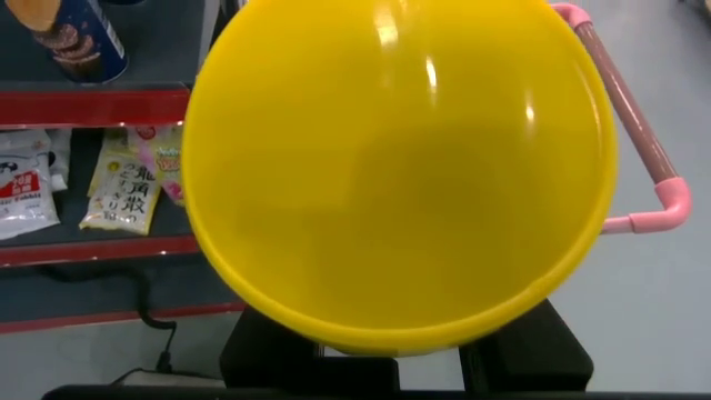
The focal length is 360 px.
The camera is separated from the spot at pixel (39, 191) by 73 centimeters.
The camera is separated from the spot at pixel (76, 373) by 106 centimeters.
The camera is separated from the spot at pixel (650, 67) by 206 centimeters.
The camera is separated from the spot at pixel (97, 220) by 73 centimeters.
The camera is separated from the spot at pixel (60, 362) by 106 centimeters.
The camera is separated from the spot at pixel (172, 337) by 112 centimeters.
